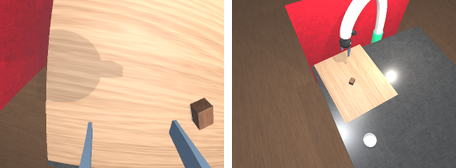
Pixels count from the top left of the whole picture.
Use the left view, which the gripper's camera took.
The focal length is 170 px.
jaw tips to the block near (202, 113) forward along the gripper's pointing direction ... 10 centimetres
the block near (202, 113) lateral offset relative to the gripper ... Right by 15 centimetres
